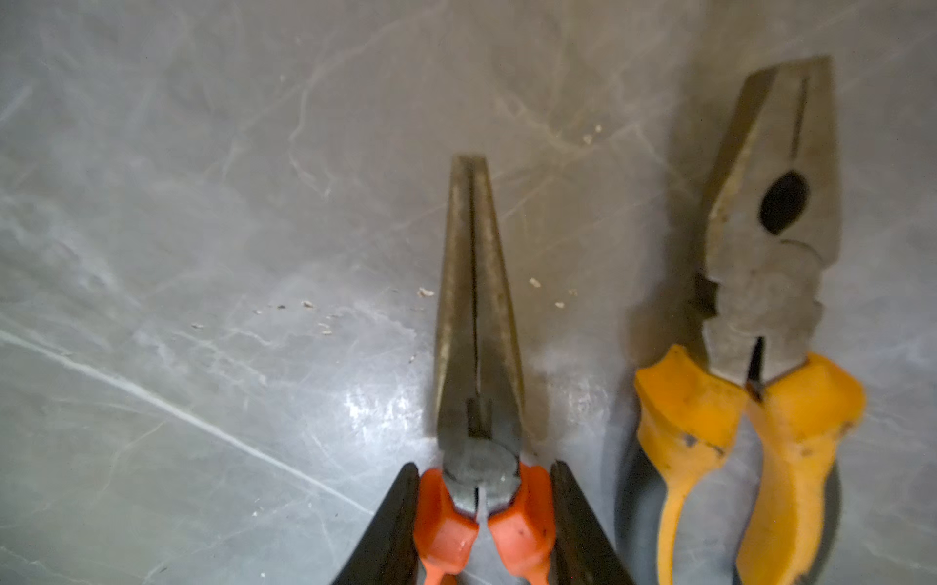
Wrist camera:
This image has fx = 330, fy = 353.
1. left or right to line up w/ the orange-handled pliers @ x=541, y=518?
For the orange-handled pliers @ x=541, y=518, it's right.
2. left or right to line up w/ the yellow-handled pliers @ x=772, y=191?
For the yellow-handled pliers @ x=772, y=191, it's right.
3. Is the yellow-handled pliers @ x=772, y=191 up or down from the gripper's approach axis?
Go up.
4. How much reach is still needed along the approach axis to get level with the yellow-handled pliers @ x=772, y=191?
About 0.6 centimeters along the axis.
